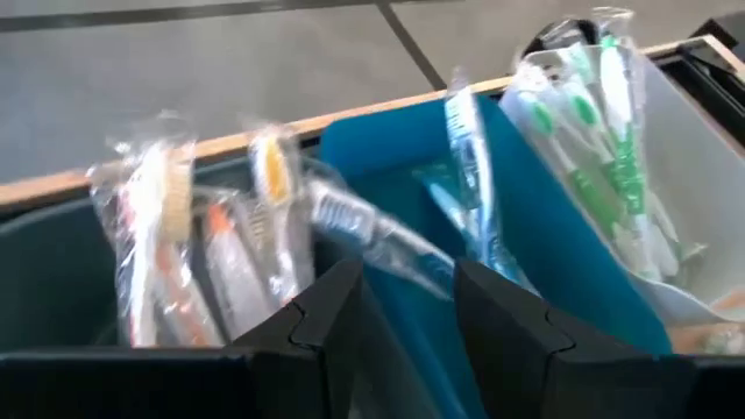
the wrapped toothbrush at pixel (x=378, y=238) depth from viewpoint = 16.5 cm.
hand lateral shift for the wrapped toothbrush at pixel (x=378, y=238) = 0.9 cm to the left.
